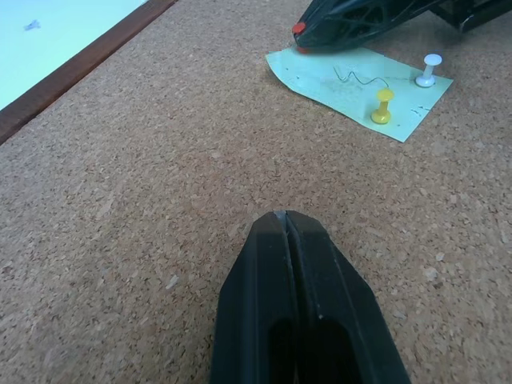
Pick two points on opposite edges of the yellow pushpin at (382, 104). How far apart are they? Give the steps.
Actual size ≈ 1.4 cm
Endpoints: (380, 123), (384, 88)
Apparent size = √((384 − 380)² + (123 − 88)²) = 35 px
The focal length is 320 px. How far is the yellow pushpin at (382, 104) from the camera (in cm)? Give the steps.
Distance from the camera = focal length × actual size ÷ apparent size = 320 × 1.4 ÷ 35 = 12.8 cm
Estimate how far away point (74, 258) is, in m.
0.104
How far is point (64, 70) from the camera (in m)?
0.172
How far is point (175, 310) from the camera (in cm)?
9.2
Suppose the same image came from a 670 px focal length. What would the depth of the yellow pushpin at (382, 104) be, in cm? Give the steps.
Distance from the camera = focal length × actual size ÷ apparent size = 670 × 1.4 ÷ 35 = 26.8 cm
